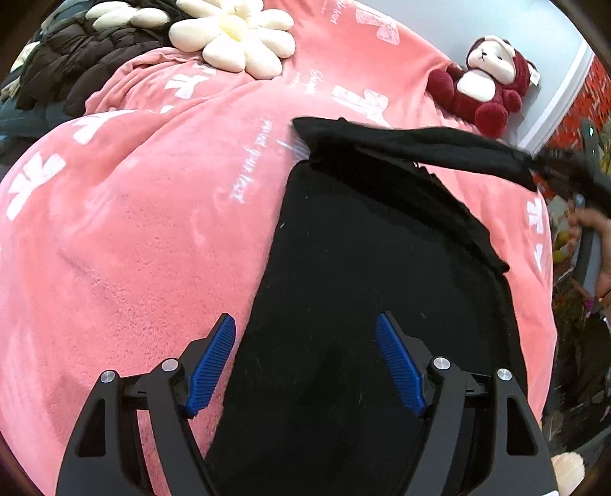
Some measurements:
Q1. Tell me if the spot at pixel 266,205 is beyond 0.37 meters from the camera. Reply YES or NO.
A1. NO

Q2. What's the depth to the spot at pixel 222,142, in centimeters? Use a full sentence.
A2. In this image, the depth of the spot at pixel 222,142 is roughly 24.1 centimeters.

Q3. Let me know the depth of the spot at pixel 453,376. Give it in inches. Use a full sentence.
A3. From the viewpoint of this photo, the spot at pixel 453,376 is 2.4 inches away.

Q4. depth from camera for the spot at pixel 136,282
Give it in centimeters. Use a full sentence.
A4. Along the camera's viewing axis, the spot at pixel 136,282 is 12.9 centimeters out.

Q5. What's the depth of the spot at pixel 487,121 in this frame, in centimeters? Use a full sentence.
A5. The depth of the spot at pixel 487,121 is 59.9 centimeters.

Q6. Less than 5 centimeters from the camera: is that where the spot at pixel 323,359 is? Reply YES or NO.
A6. NO

